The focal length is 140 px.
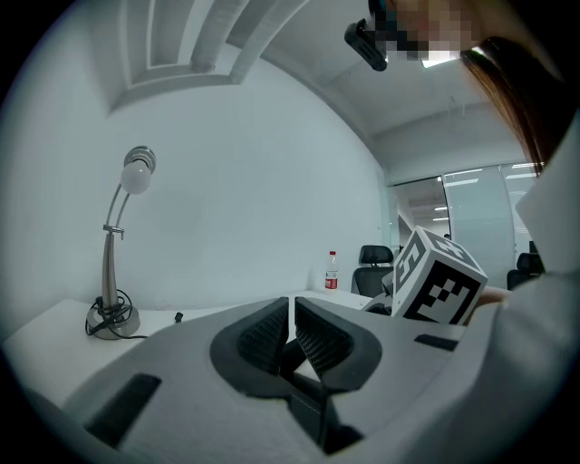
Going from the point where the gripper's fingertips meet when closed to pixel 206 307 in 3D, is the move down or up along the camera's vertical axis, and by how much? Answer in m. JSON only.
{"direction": "down", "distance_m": 0.223}

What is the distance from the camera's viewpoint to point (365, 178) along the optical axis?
1360mm

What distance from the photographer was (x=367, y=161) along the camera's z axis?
4.865ft

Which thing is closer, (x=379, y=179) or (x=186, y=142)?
(x=186, y=142)

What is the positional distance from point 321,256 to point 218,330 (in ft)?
2.59

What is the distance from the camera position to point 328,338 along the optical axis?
64mm

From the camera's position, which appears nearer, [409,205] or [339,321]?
[339,321]

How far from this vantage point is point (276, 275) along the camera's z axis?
0.61 m

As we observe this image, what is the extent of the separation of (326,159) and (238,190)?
707 millimetres

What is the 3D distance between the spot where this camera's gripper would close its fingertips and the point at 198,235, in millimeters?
460

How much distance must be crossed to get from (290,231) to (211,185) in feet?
1.33

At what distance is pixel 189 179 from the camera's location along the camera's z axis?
0.41 meters

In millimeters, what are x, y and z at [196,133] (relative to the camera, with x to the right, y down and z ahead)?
(-379, -393, 414)

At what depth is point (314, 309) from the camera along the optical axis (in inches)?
3.25

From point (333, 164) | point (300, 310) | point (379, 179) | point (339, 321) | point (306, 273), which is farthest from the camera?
point (379, 179)

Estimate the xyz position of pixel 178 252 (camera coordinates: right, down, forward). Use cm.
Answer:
(-37.5, 7.0, 38.3)

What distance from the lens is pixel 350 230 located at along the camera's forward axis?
3.414ft

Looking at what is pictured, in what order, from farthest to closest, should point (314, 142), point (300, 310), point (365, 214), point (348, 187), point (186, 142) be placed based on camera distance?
point (365, 214)
point (348, 187)
point (314, 142)
point (186, 142)
point (300, 310)

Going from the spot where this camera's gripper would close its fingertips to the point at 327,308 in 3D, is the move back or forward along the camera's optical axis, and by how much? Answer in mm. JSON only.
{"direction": "back", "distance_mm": 27}

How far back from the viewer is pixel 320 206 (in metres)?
0.83

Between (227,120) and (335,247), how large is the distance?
948 millimetres

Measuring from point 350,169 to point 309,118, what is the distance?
573mm

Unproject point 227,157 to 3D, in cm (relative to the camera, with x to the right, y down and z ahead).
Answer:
(-26.4, -30.7, 49.6)

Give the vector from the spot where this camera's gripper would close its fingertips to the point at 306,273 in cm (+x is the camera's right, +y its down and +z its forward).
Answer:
(7.8, 17.4, 61.4)

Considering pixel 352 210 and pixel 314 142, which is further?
pixel 352 210

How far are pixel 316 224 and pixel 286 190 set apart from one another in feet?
0.87

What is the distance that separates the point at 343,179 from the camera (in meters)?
1.03
